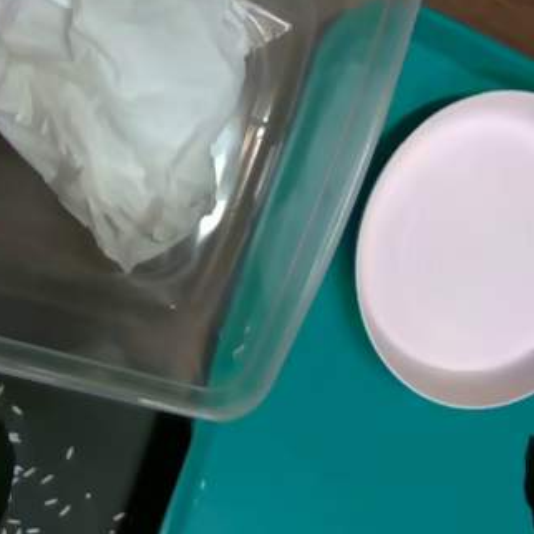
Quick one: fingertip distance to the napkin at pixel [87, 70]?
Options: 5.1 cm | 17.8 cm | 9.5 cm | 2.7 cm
17.8 cm
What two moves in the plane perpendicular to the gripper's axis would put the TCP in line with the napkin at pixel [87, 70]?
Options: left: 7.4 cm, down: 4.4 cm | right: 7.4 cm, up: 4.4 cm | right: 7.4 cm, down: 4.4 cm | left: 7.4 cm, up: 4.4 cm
left: 7.4 cm, up: 4.4 cm
